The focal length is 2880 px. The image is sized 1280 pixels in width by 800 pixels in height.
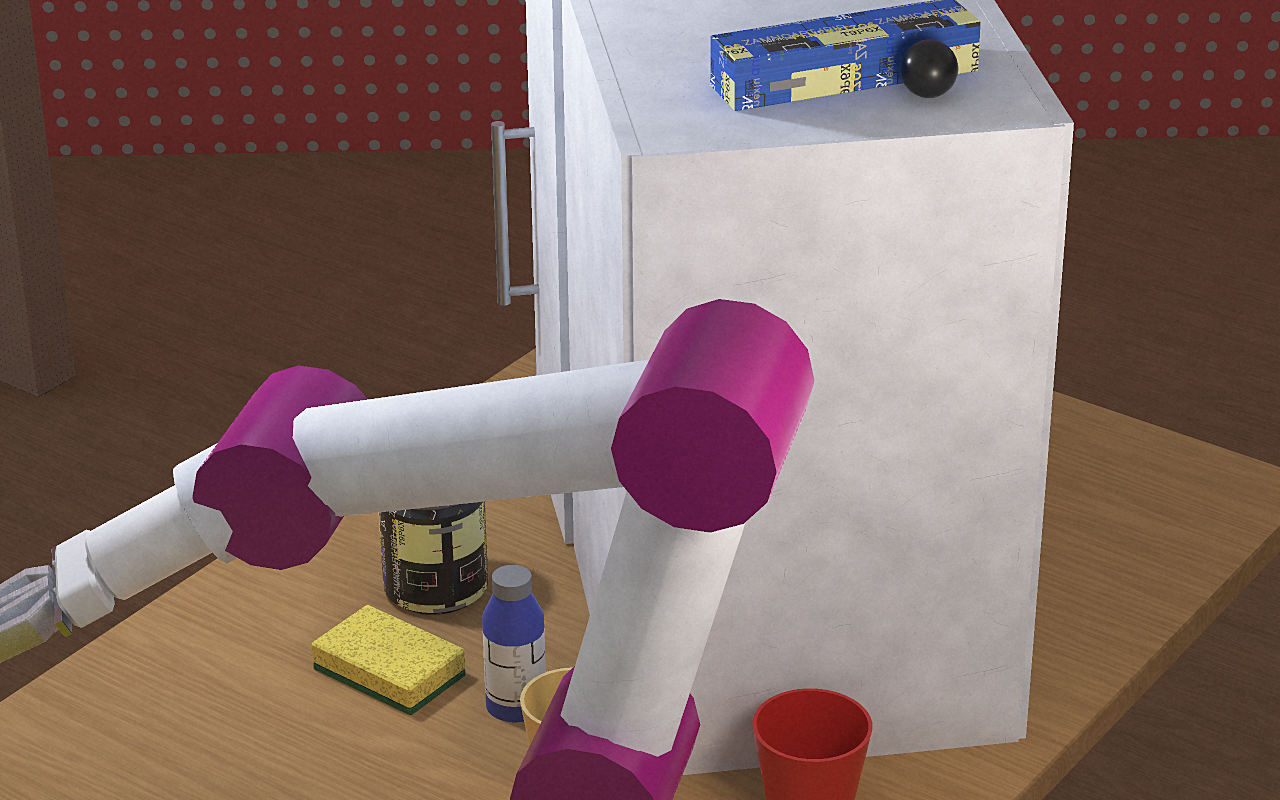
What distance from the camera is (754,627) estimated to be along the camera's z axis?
211.6 cm

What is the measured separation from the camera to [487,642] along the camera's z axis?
2207mm

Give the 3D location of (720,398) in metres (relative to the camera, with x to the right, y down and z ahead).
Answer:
(0.046, -0.001, 1.660)

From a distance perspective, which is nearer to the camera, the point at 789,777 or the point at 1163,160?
the point at 789,777

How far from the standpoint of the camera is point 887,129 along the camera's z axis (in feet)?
6.361

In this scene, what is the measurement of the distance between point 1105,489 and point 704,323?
2.873 feet

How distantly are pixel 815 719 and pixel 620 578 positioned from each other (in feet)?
1.359

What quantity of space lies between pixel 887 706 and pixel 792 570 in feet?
0.499

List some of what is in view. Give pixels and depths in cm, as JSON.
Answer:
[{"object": "box", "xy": [835, 52], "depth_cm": 196.9}, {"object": "ball", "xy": [929, 68], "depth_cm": 195.5}]

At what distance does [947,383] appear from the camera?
2032 millimetres

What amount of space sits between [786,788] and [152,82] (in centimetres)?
322.6

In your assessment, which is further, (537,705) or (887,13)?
(537,705)

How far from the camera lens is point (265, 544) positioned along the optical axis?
1958 millimetres

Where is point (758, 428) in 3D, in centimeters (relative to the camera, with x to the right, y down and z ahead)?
(6.8, 1.6, 166.3)

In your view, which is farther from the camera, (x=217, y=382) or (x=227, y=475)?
(x=217, y=382)

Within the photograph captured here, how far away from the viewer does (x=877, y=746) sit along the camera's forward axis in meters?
2.190

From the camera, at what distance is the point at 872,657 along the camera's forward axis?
2146 mm

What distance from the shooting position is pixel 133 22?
4991 millimetres
